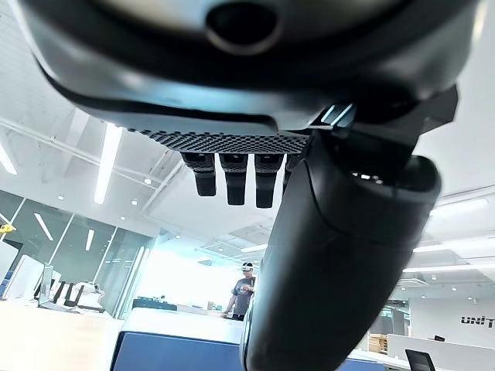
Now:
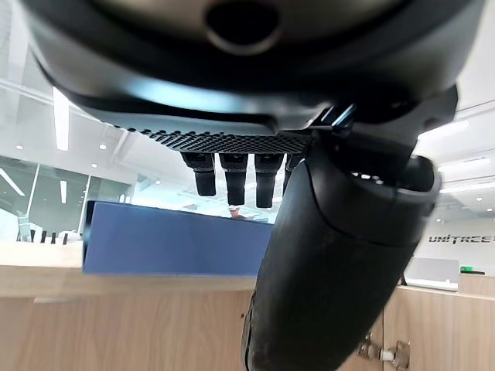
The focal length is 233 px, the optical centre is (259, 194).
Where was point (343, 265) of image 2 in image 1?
on the gripper
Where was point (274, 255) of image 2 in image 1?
on the gripper
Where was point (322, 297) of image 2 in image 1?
on the gripper
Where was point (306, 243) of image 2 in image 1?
on the gripper
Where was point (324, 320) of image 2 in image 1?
on the gripper
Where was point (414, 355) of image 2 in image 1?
out of view
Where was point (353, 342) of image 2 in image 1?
on the gripper
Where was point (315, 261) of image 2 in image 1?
on the gripper
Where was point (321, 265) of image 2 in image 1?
on the gripper
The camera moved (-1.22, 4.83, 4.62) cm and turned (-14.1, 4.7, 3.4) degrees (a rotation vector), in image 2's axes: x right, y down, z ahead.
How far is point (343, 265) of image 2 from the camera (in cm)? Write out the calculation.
In image 1: it moves with the camera, so can't triangulate
Depth ≈ 6.4 cm
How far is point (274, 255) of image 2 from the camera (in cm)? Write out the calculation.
In image 1: it moves with the camera, so can't triangulate
Depth ≈ 7.7 cm
